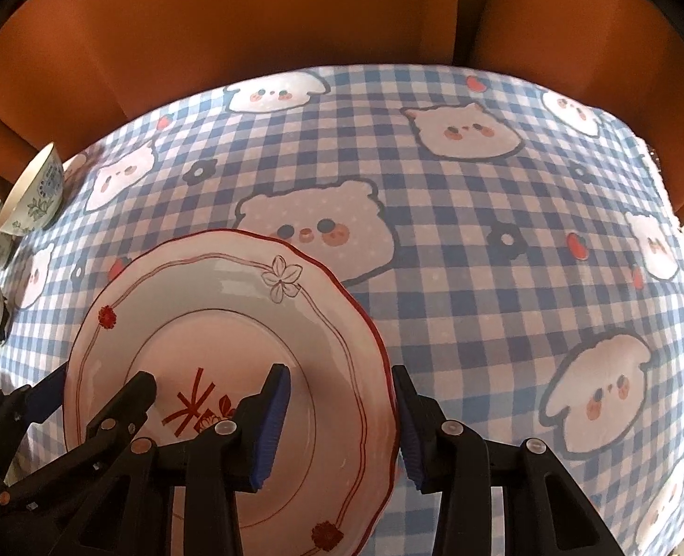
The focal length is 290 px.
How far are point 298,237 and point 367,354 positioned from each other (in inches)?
3.60

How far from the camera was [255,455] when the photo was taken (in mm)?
65

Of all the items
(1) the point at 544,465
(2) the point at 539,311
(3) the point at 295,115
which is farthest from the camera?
(3) the point at 295,115

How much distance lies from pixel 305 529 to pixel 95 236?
0.905 feet

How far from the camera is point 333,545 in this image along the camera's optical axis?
0.231ft

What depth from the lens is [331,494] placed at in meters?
0.087

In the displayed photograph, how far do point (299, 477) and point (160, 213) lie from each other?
20.4 cm

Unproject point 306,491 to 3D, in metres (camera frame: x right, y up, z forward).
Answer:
(-0.015, -0.089, 0.096)

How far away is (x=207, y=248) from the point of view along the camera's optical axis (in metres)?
0.129

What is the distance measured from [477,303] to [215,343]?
0.456 feet

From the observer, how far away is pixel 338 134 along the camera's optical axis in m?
0.207

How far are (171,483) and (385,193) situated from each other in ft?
0.600

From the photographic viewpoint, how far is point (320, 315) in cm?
11.3

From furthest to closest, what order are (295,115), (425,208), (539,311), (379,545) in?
(295,115) > (425,208) > (539,311) > (379,545)

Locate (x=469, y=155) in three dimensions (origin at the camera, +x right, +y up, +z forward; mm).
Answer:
(98, 95, 192)

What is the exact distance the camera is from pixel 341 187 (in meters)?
0.183

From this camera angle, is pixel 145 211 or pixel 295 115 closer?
pixel 145 211

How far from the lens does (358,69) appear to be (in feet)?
0.766

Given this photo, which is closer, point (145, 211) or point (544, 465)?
point (544, 465)

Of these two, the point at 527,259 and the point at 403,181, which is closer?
the point at 527,259

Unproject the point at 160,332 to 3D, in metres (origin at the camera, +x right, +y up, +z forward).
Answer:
(-0.099, -0.028, 0.133)

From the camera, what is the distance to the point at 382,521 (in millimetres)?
102

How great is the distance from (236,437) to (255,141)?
0.217 m
